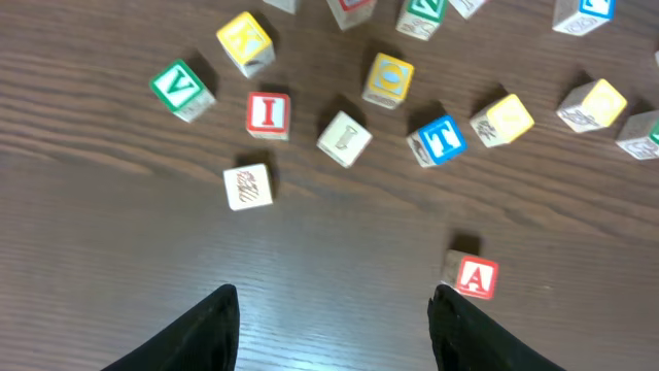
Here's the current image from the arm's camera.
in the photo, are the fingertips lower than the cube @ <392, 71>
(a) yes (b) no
(a)

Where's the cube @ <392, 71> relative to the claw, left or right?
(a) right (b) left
(a)

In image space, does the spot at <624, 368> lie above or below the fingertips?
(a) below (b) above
(a)

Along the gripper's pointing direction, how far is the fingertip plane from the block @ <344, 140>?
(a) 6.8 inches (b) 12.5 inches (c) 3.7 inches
(a)

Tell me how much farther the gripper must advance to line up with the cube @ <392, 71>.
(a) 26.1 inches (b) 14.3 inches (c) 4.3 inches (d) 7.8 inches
(d)

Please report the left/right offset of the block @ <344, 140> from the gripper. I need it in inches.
right by 0.4 inches

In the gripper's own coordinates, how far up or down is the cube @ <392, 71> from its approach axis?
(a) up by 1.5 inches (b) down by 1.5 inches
(a)

